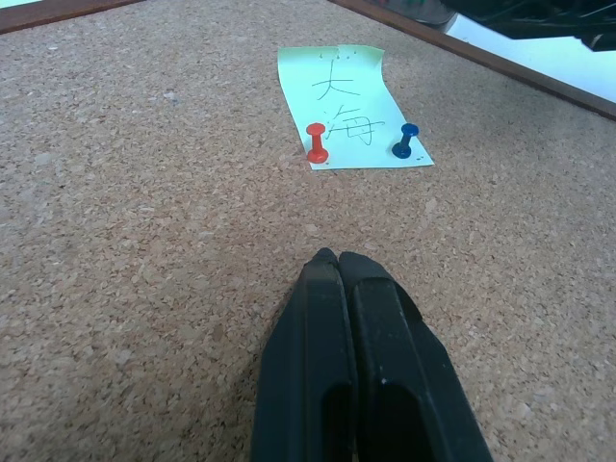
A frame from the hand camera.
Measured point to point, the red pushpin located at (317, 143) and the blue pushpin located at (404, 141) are 36 millimeters apart.
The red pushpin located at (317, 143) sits 134 millimeters from the camera.
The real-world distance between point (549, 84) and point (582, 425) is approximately 199 millimeters.
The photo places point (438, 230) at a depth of 126 millimeters.
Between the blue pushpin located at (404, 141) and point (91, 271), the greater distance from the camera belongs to the blue pushpin located at (404, 141).
